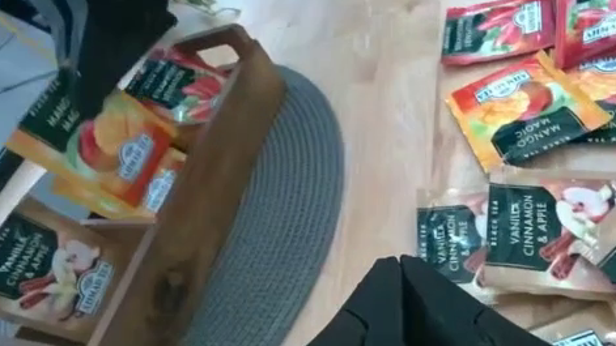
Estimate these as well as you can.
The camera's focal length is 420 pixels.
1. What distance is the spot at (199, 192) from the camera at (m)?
It's 0.276 meters away.
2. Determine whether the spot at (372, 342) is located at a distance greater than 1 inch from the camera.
Yes
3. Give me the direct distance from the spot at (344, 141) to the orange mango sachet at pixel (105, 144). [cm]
Approximately 14.3 centimeters.
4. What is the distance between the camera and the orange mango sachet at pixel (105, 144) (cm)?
That's 25.6 centimeters.
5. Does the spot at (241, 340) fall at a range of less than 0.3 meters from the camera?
Yes
